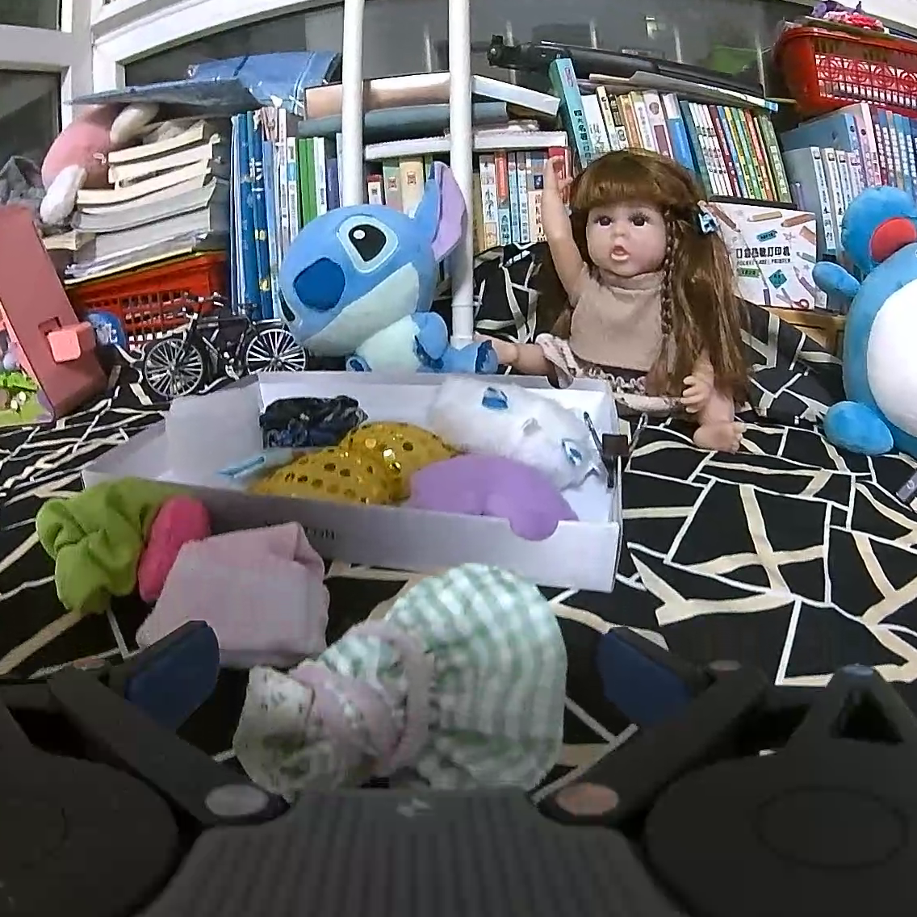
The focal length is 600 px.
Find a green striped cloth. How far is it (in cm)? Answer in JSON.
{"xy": [491, 633], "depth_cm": 15.7}
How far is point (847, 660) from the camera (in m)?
0.19
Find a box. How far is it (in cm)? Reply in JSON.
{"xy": [773, 243], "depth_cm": 46.0}
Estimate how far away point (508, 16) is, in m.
0.65
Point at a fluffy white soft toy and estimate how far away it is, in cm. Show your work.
Position in the image: (477, 414)
Edge pixels: (436, 396), (602, 462)
Span in the image = sqrt((602 - 436)^2 + (462 - 396)^2) = 179 px
Physical span ≈ 9.7 cm
Depth = focal length * physical span / span in the image = 600 * 9.7 / 179 = 32.5 cm
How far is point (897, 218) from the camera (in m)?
0.34
